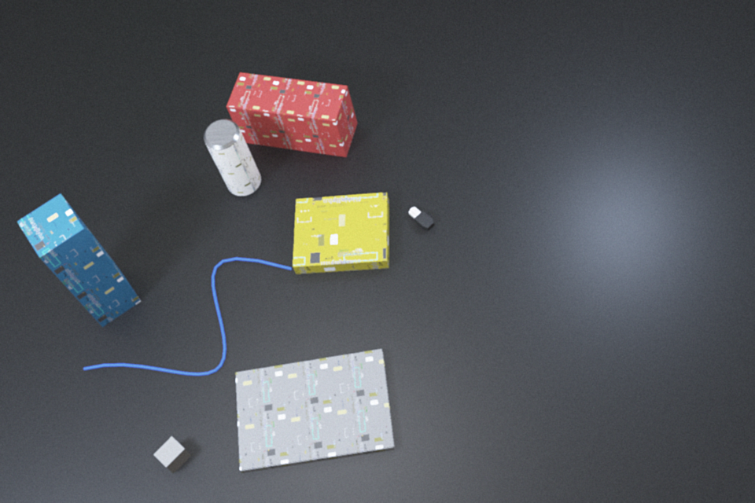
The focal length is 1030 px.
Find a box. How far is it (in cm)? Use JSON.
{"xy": [79, 260], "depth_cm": 136.8}
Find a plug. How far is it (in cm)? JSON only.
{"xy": [421, 218], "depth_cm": 150.0}
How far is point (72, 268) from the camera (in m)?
1.372
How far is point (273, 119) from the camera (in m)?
1.544
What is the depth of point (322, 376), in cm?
140.4
